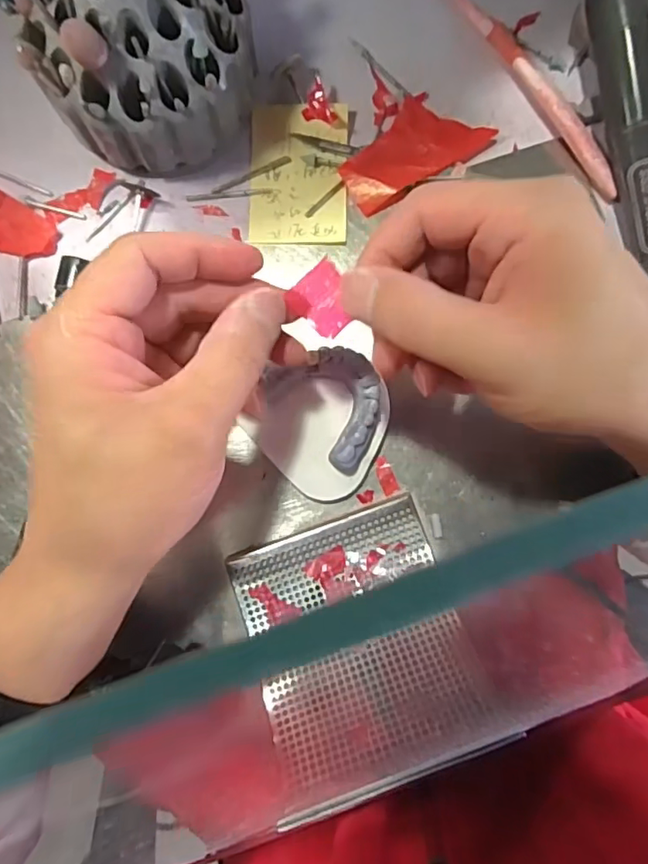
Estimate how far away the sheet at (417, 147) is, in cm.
29.1
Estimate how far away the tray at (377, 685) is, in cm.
25.4
